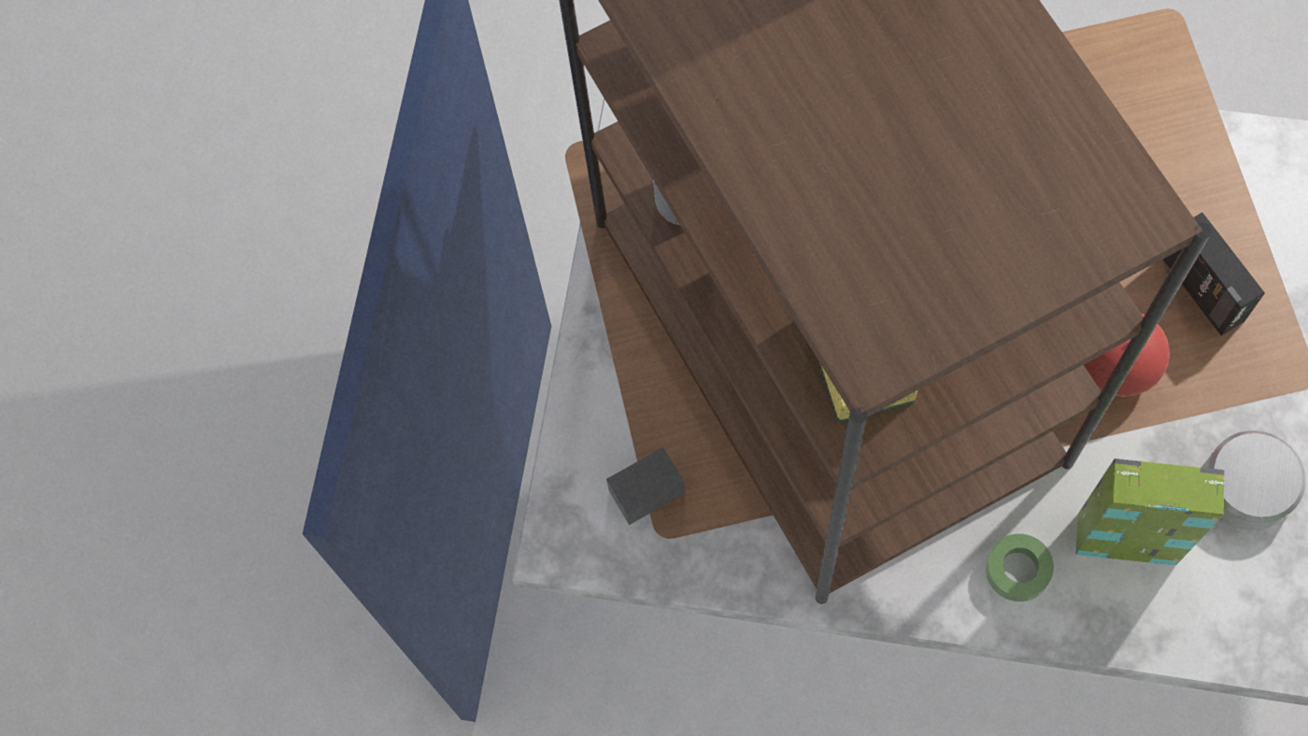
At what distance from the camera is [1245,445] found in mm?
1677

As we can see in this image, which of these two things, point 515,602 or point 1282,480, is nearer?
point 1282,480

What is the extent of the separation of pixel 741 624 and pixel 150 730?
32.34 inches

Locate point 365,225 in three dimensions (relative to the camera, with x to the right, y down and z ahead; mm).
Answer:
(-431, -213, 2815)

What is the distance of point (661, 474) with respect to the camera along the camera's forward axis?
1.69 m

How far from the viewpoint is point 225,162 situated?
2.86 m

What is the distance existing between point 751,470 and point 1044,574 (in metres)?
0.28

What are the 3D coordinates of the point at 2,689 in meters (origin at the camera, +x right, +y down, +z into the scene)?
(-0.901, 0.445, 2.601)

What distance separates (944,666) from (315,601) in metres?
0.87

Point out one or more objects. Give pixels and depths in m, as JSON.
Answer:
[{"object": "box", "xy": [1220, 283], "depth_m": 1.691}]

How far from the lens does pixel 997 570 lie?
1664 mm

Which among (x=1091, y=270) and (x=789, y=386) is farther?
(x=789, y=386)

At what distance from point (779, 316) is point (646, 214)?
25.7 cm

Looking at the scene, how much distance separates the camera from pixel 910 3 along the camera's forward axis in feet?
4.21

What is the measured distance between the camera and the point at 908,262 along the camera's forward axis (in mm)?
1220

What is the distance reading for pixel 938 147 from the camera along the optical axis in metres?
1.25

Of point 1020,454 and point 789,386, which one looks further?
point 1020,454

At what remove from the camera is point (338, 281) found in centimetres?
278.7
